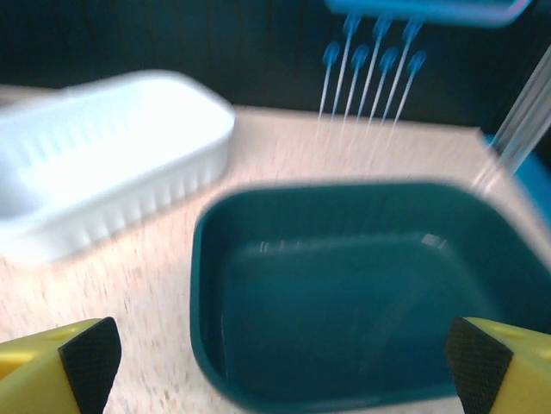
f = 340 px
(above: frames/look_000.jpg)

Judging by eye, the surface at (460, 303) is 279 mm from the camera.
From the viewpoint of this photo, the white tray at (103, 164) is 369 mm away.
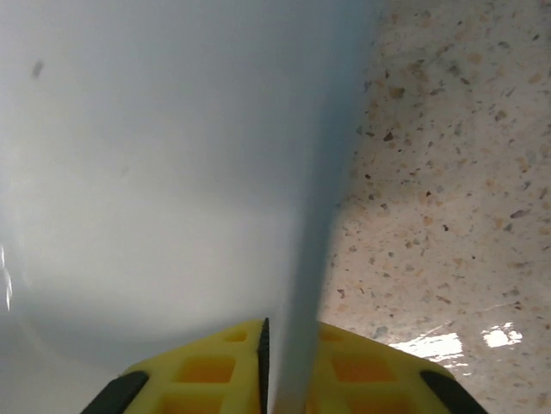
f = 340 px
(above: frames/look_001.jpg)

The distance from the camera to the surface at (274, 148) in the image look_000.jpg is 419 mm.
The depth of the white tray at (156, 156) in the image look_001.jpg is 133 mm.
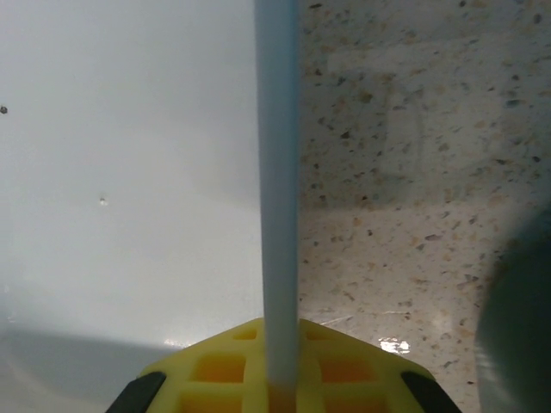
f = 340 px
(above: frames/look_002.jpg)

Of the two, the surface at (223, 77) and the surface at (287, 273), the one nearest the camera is the surface at (287, 273).
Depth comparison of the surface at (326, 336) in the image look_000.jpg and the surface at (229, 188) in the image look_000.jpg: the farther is the surface at (229, 188) in the image look_000.jpg.
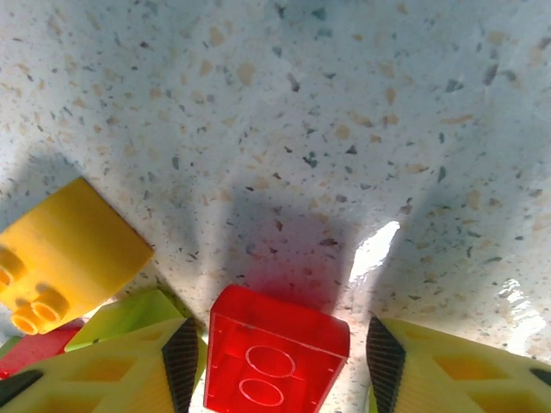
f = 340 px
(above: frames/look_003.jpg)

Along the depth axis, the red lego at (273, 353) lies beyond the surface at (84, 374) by 23 mm.
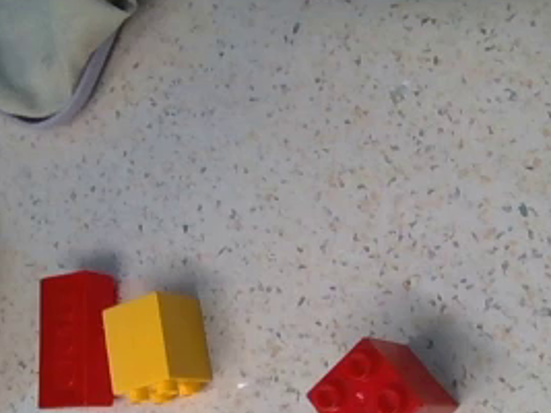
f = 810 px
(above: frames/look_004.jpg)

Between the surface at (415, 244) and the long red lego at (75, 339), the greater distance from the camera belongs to the long red lego at (75, 339).
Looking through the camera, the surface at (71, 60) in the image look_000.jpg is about 447 mm away.
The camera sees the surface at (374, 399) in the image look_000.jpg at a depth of 165 mm.
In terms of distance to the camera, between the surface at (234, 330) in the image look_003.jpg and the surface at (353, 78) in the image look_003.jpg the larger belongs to the surface at (234, 330) in the image look_003.jpg.
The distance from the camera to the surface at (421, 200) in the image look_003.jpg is 73 mm.
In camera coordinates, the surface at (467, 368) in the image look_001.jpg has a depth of 120 mm.
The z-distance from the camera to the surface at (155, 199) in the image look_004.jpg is 395 mm.
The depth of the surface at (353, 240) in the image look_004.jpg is 335 mm.
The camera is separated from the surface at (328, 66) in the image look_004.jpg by 359 mm.
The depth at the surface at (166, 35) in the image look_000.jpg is 421 mm.
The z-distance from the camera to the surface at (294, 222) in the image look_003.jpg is 85 mm.
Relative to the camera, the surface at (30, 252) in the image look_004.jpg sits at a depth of 434 mm.
